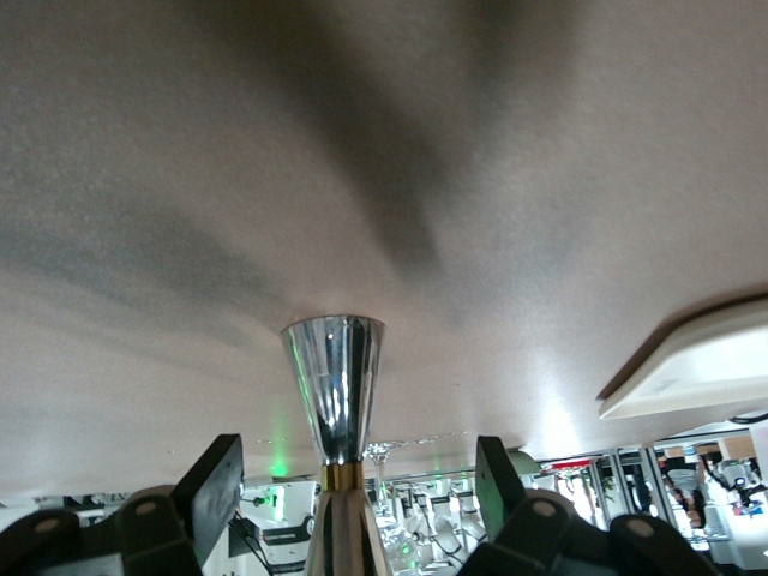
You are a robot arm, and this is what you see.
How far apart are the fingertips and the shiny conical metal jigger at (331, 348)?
4.4 cm.
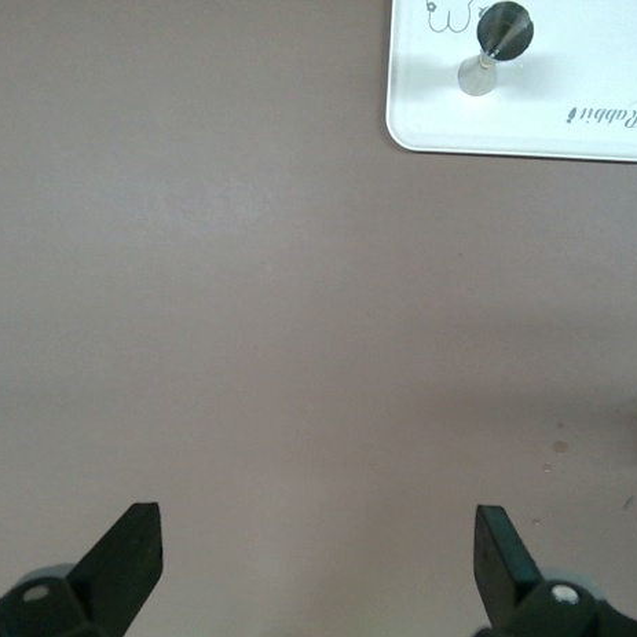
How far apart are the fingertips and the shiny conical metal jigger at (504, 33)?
44.2 cm.
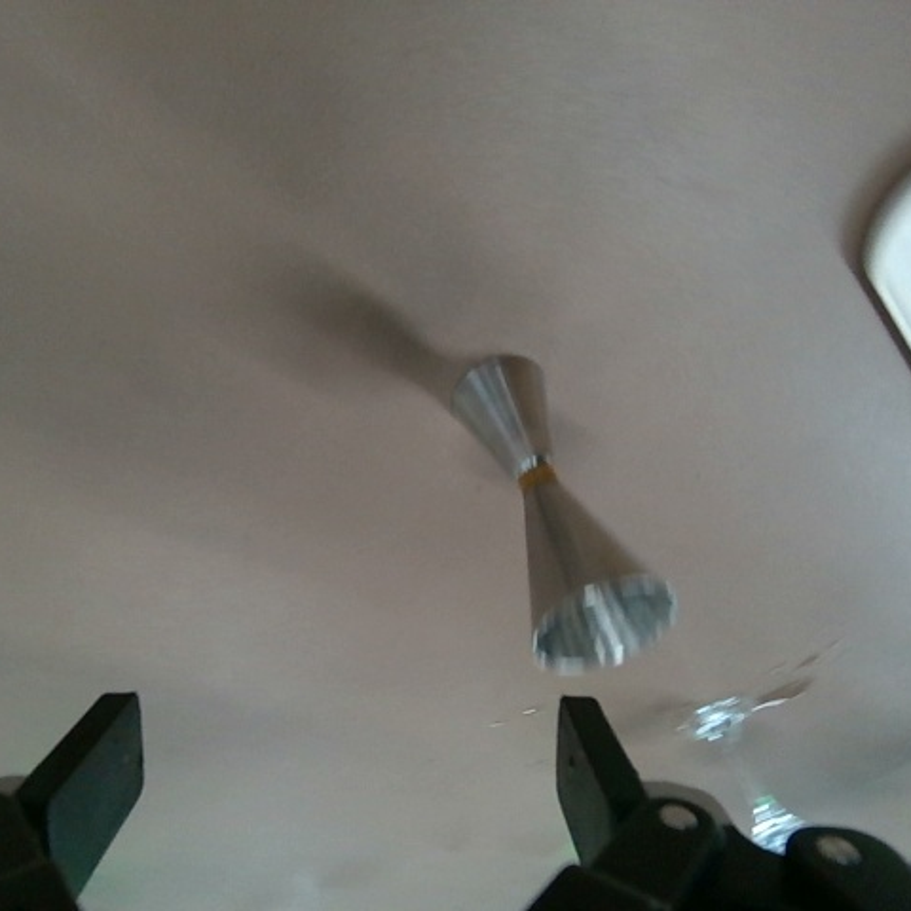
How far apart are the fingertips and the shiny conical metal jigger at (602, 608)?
10.5 cm.
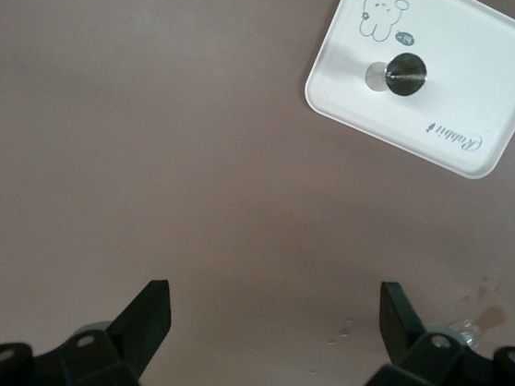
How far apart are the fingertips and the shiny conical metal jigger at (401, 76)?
31.6 cm.
